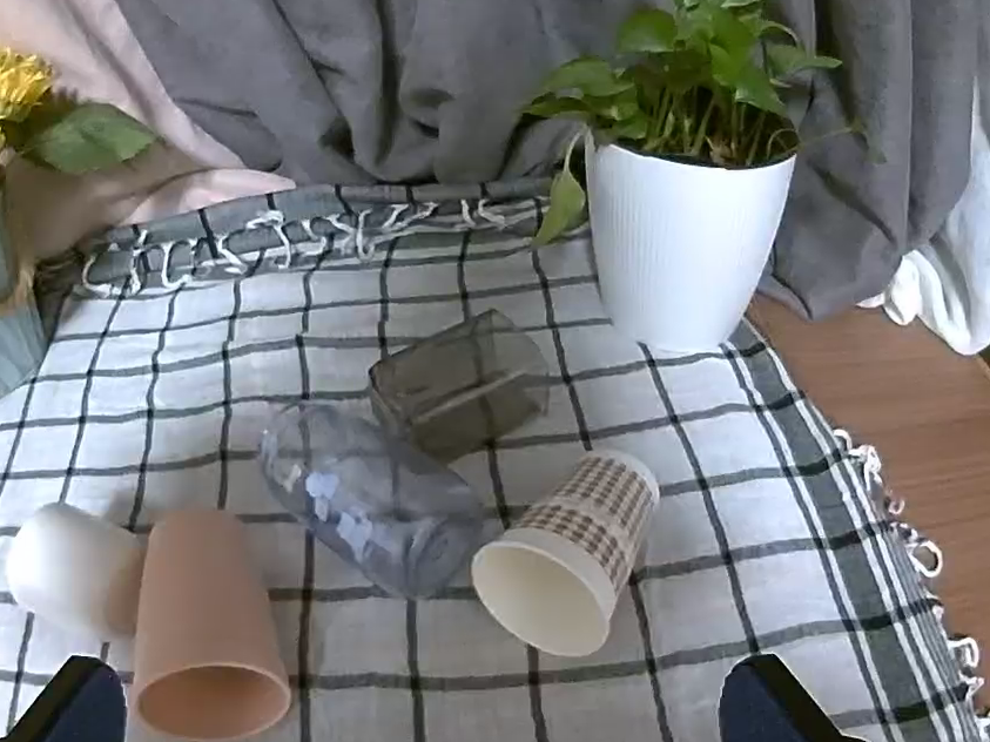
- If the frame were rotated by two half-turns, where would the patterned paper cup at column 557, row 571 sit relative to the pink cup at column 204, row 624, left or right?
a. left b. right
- b. right
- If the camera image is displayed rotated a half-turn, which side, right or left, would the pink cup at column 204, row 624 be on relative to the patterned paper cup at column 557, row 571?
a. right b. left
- a. right
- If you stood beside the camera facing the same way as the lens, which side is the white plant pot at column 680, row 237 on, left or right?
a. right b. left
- a. right
